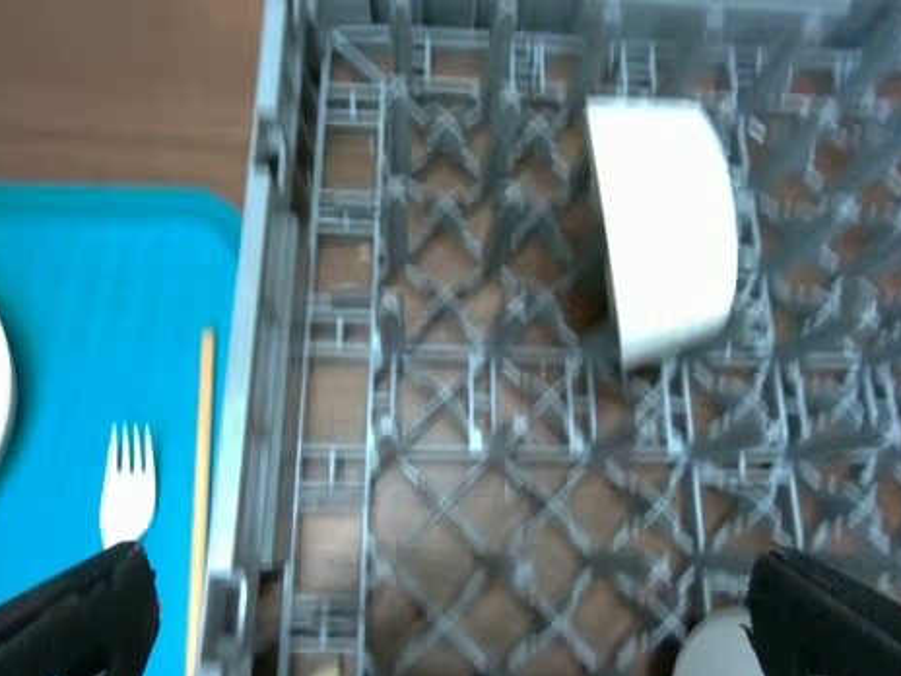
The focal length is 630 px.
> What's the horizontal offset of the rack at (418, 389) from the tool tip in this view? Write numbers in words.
two centimetres left
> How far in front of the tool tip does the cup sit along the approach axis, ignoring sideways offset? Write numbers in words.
sixteen centimetres
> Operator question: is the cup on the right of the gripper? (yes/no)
yes
